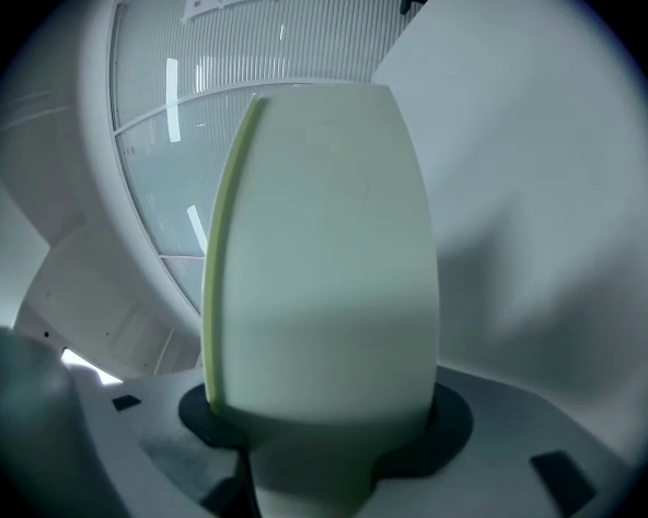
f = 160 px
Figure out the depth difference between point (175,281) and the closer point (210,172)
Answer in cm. It's 55.9 cm deeper.
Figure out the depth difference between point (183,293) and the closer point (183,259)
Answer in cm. It's 28.2 cm deeper.
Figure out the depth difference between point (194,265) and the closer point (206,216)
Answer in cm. It's 26.1 cm deeper.
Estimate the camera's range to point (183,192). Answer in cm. 82.1 cm.
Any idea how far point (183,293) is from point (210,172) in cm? Approximately 139.9 cm.
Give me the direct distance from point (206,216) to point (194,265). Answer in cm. Roughly 53.5 cm in a straight line.
